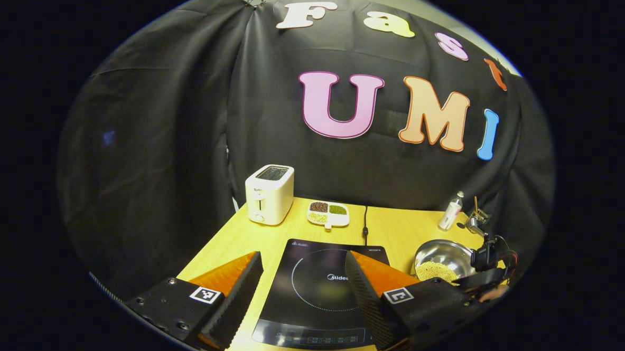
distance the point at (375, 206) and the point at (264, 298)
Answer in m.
The vector from the point at (375, 206) to the point at (264, 298) has a length of 0.610 m.
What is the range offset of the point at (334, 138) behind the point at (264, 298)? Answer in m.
The depth of the point at (334, 138) exceeds that of the point at (264, 298) by 0.393 m.
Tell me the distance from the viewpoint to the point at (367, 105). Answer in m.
In camera coordinates, the point at (367, 105) has a depth of 0.568 m.
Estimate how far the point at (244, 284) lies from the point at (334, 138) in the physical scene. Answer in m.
The segment joining the point at (334, 138) and the point at (244, 284) has a length of 0.629 m.
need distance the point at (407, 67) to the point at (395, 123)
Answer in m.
Taking depth into account, the point at (407, 67) and the point at (395, 123) are 0.296 m apart.
